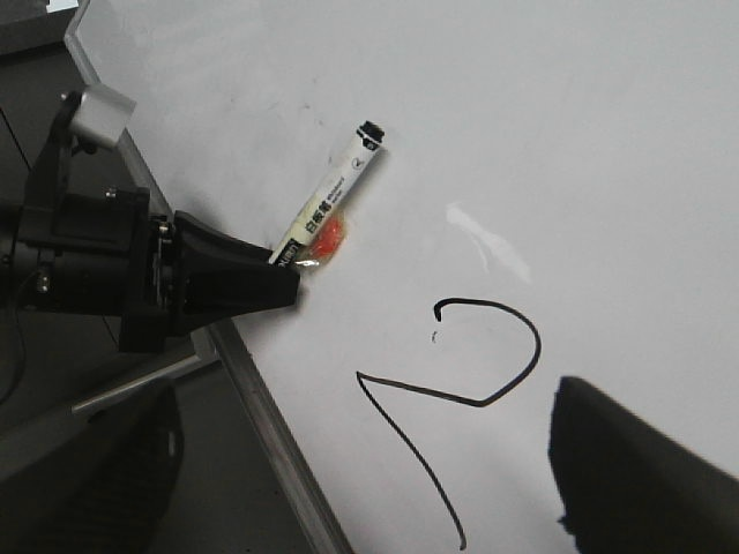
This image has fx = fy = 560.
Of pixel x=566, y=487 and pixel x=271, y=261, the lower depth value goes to pixel x=566, y=487.
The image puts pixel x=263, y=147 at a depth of 41.1 centimeters.
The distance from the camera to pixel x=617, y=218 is 23.5 centimeters.
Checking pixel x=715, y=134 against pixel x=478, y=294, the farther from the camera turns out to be pixel x=478, y=294.
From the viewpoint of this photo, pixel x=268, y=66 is 42.6 centimeters away.
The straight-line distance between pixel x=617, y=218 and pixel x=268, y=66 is 29.3 centimeters.
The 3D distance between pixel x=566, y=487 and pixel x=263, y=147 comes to 34.9 centimeters.
